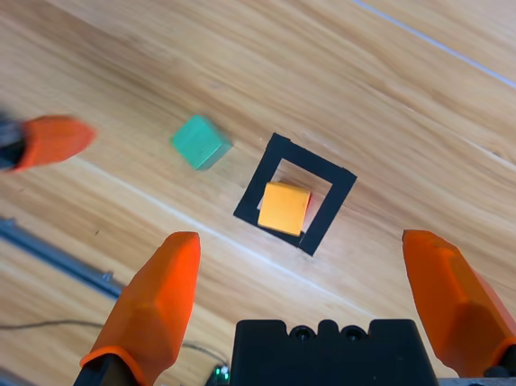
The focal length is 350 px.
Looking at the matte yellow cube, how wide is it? Approximately 3.9 cm.
